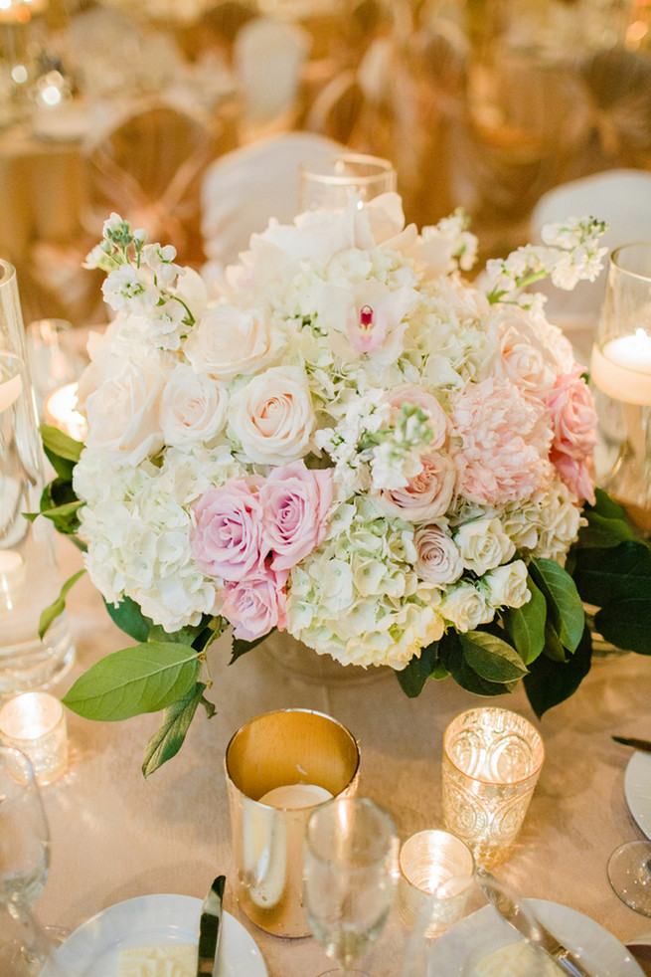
What's the distance from my viewpoint to the green leaf located at column 134, row 682, in m? Leave out the unit. 0.796
What distance is the gold mercury glass votive located at column 282, row 807 from the camera at, in m? Leave out the unit. 0.769
distance camera the white candle located at column 295, row 796
Use m. Leave out the unit. 0.806
Which is further off, pixel column 442, row 363 or the centerpiece base located at column 316, row 663? centerpiece base located at column 316, row 663
Tell me if pixel column 297, row 441 is nearer to the camera than 0.32 metres. No.
What is the true 3D distance from pixel column 297, row 441 to the centerpiece base located at column 316, row 663, in m? Leave out the unit. 0.221
From this vantage point, how far off is pixel column 342, row 569, in m? Leave out the unit. 0.762
Let me know the depth of pixel column 363, row 598. Use m. Leave out the unit. 0.768
